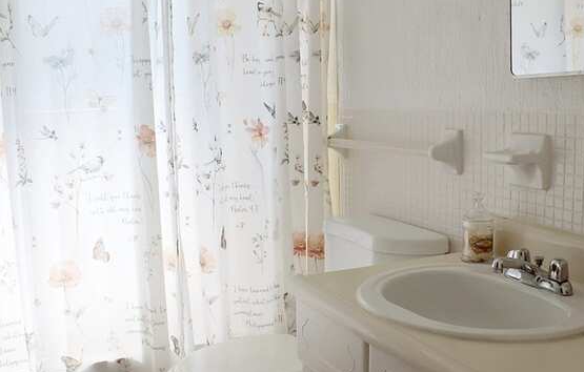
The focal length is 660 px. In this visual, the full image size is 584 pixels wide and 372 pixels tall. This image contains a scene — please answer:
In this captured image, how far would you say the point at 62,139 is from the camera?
2051mm

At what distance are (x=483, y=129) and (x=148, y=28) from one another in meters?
1.12

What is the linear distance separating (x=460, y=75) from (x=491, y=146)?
22cm

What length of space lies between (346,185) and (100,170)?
822 millimetres

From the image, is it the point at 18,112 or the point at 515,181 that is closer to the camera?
the point at 515,181

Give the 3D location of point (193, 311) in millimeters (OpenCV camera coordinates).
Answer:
(-343, 436, 2273)

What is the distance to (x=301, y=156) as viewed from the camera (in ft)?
7.55

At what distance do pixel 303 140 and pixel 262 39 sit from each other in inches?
14.8

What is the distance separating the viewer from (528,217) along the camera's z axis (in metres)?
1.49

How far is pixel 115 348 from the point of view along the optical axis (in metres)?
2.19

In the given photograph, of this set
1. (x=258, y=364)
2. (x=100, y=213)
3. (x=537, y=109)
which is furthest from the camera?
(x=100, y=213)

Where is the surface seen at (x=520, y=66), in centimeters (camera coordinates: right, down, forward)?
(51, -26, 146)

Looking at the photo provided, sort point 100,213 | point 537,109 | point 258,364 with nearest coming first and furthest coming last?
1. point 537,109
2. point 258,364
3. point 100,213

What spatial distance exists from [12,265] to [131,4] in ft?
2.98

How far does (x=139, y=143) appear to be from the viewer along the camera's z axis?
6.93ft

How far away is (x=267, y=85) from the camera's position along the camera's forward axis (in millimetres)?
2231

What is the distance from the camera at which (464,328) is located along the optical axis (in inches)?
42.5

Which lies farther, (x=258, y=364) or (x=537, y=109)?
(x=258, y=364)

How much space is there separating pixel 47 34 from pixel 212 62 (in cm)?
52

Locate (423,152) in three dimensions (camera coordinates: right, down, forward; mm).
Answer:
(347, -88, 1739)

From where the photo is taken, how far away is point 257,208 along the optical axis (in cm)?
227

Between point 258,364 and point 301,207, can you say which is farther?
point 301,207

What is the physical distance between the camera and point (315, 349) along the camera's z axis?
1.40 meters
